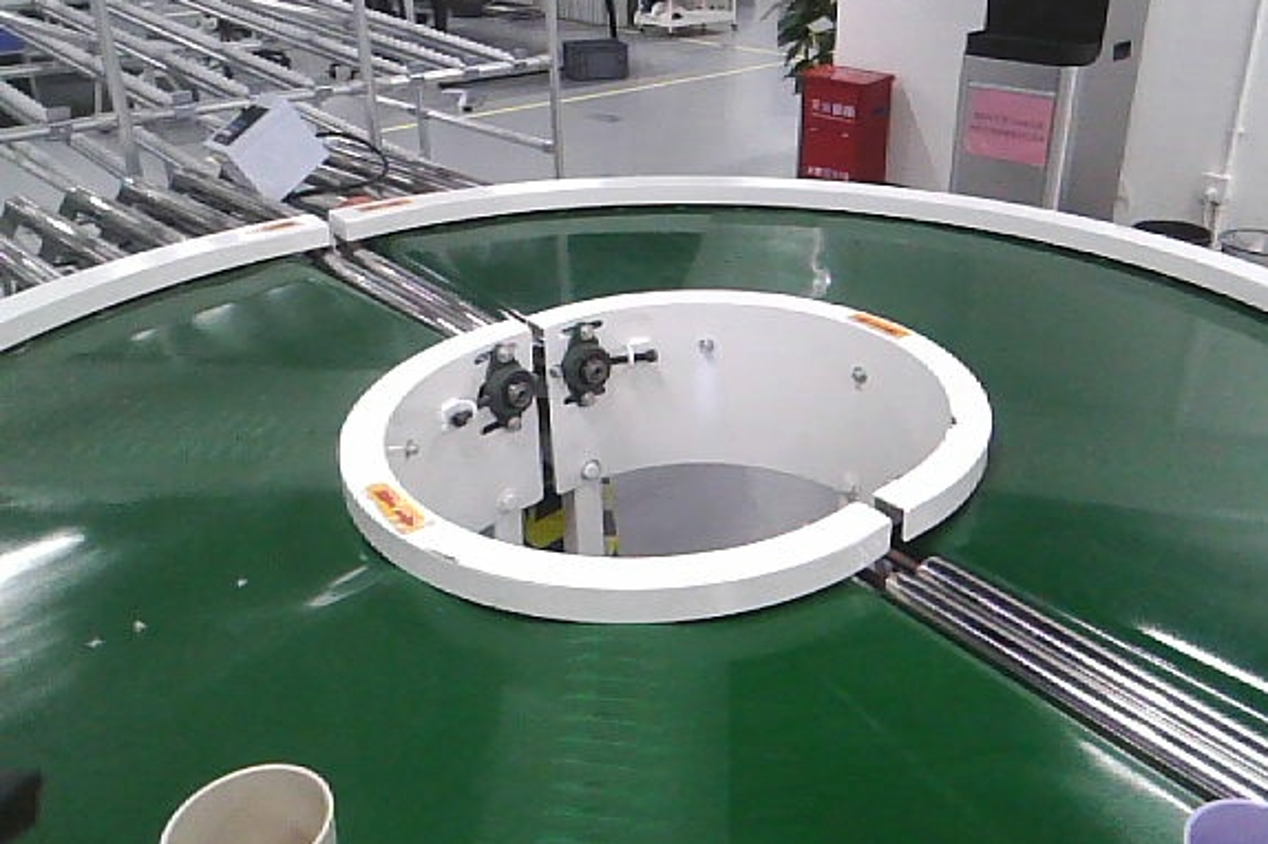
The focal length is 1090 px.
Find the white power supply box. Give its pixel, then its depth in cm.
(275, 144), 200.5 cm
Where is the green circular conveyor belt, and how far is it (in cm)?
(1191, 458), 108.0 cm
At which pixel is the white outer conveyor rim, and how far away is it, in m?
(816, 204), 1.795 m
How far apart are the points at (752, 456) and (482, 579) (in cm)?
62.5
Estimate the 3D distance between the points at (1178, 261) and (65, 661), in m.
1.39
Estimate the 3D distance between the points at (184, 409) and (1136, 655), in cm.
97.7
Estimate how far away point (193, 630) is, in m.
0.84
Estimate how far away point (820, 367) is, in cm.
131.0
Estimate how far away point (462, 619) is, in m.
0.84
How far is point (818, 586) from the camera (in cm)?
84.9
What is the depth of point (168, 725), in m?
0.74
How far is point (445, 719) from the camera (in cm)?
74.4
